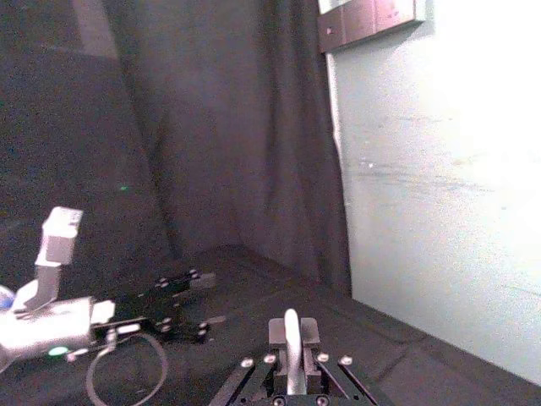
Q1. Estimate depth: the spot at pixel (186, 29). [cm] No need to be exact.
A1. I'd say 72 cm.

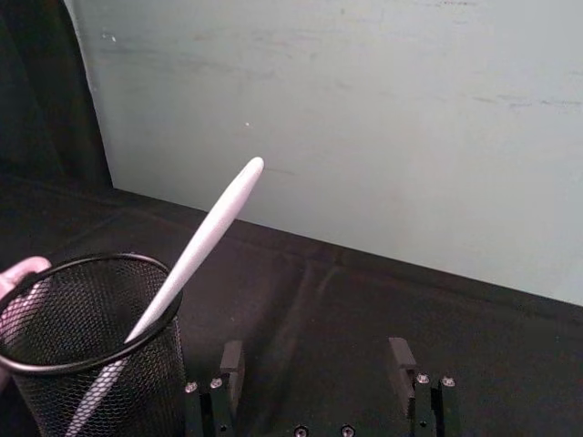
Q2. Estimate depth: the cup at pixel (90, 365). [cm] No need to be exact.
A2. I'd say 16 cm.

